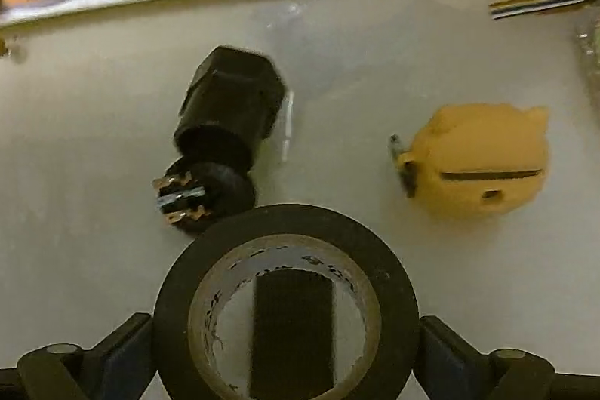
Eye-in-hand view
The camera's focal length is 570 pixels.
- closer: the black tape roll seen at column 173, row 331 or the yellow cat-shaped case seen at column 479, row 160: black tape roll
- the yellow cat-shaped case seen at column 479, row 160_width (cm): 5.3
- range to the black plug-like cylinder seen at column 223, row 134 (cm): 24.0
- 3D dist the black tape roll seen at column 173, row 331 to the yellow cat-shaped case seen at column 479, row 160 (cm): 16.1
